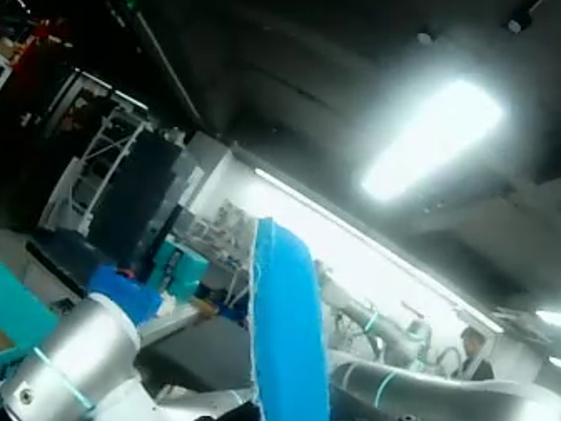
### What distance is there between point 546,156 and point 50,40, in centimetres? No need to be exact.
444 centimetres

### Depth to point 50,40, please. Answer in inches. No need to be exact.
110 inches

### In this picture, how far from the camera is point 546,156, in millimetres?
1791 millimetres

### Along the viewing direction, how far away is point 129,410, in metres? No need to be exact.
0.35 metres

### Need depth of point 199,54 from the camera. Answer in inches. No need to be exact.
130 inches

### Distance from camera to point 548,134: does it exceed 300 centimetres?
No

